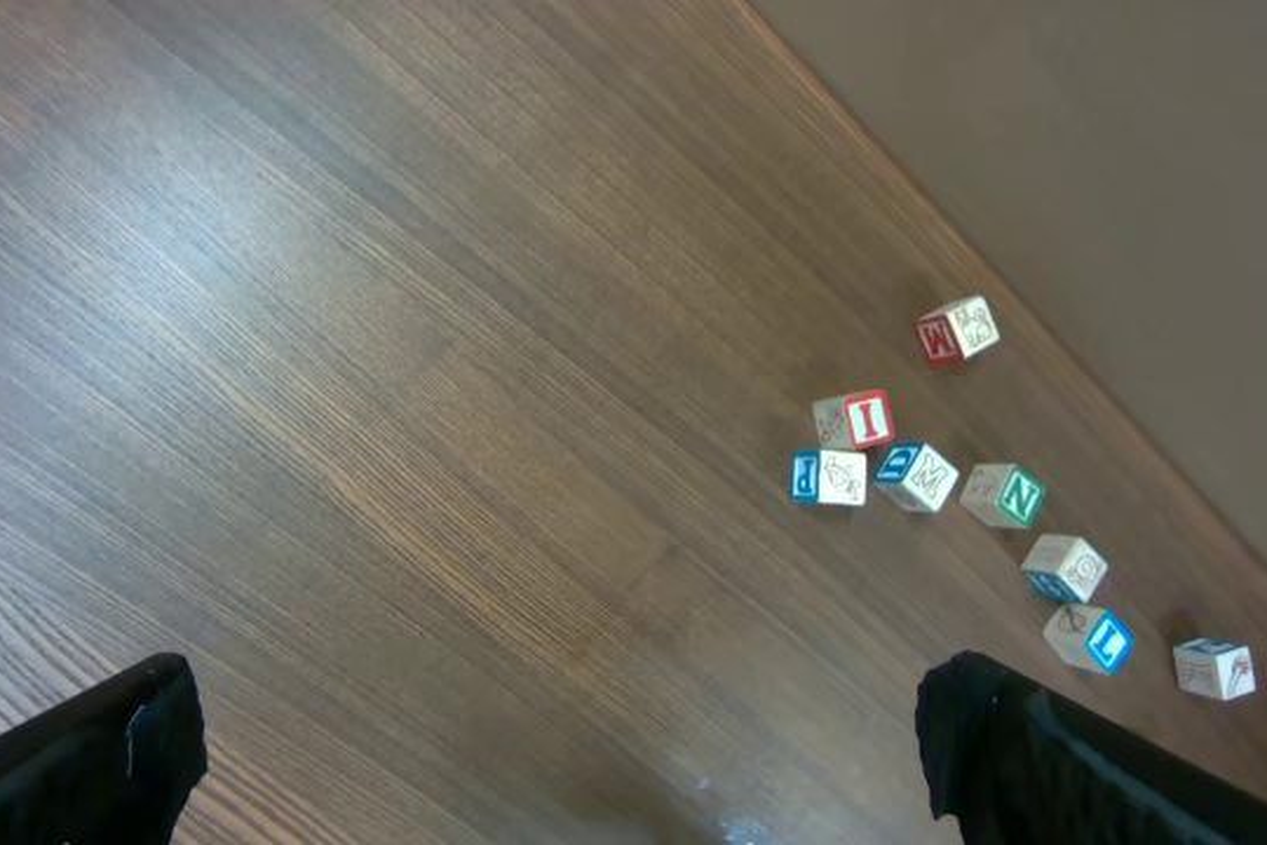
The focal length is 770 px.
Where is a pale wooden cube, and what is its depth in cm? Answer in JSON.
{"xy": [1216, 670], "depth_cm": 49.7}
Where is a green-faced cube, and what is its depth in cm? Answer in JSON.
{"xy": [1003, 496], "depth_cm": 46.0}
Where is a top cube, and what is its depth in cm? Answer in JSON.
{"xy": [956, 329], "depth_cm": 45.9}
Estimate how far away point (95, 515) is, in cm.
35.7
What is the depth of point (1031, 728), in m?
0.077
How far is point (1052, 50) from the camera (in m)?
0.383
